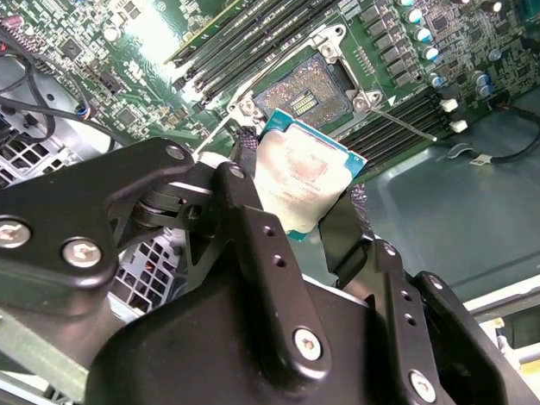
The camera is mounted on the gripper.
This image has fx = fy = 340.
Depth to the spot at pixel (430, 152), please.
0.279 meters
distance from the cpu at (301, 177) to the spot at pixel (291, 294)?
0.079 meters
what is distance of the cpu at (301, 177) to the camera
0.144 meters
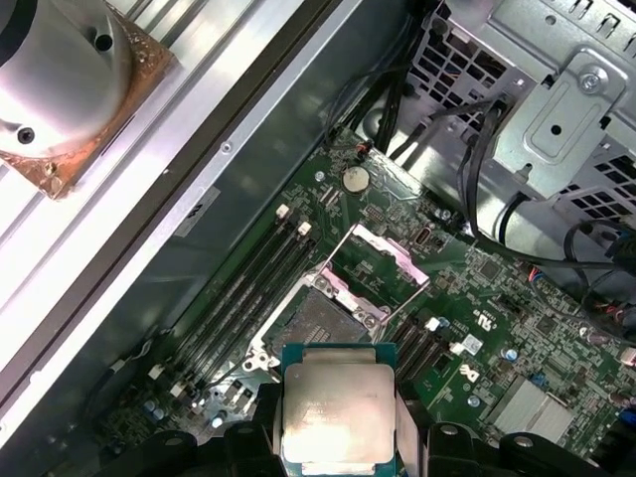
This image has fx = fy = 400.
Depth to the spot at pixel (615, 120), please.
0.224 meters
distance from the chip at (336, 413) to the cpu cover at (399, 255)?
0.173 meters
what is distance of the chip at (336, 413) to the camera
0.142 meters
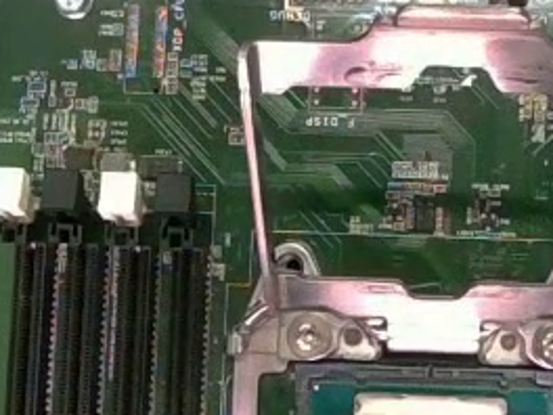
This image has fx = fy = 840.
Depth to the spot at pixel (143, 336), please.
0.166 meters
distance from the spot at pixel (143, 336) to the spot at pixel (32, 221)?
0.030 meters
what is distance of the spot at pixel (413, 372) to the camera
0.156 meters
